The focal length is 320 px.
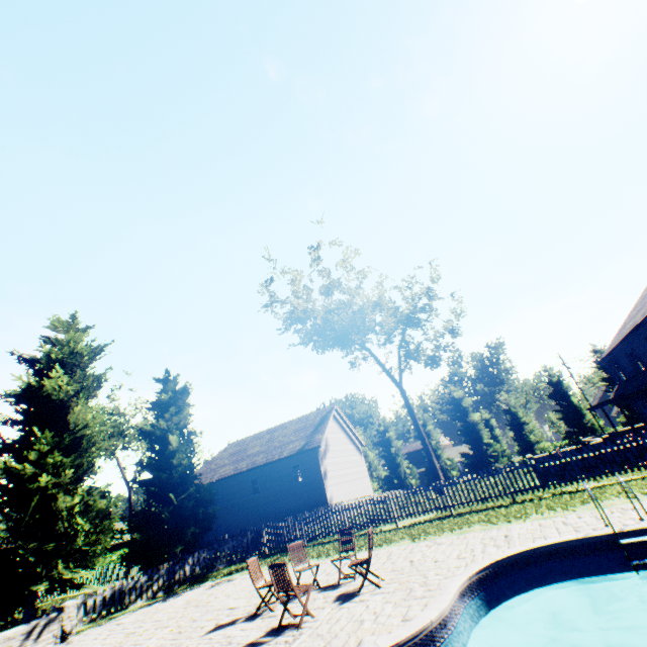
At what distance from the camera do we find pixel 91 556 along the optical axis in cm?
1302

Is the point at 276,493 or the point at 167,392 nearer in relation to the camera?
the point at 167,392

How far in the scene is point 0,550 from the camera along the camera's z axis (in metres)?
12.5

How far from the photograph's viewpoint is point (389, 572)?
8.24 m

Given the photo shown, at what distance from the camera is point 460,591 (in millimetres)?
6219

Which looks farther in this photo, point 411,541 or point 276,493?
point 276,493

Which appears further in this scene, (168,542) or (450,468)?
(450,468)

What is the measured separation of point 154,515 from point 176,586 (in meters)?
4.60

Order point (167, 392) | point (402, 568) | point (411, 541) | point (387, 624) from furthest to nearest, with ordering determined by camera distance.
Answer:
point (167, 392) → point (411, 541) → point (402, 568) → point (387, 624)

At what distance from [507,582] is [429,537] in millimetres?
4732

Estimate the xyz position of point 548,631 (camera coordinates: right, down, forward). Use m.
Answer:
(4.56, 6.24, 6.56)

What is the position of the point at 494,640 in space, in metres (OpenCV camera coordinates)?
(3.27, 6.05, 6.18)

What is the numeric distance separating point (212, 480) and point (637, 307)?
41.3m

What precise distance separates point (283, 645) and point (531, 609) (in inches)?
202

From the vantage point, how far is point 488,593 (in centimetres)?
663

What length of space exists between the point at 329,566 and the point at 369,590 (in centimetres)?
405

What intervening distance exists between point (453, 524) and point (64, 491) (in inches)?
624

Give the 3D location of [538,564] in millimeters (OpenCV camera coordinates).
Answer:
(4687, 5261, 7059)

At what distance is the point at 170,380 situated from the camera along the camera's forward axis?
22766 millimetres

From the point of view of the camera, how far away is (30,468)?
13117 millimetres

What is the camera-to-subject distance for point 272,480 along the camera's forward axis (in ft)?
101

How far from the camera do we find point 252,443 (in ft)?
123

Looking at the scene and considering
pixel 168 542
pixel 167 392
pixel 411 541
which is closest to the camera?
pixel 411 541
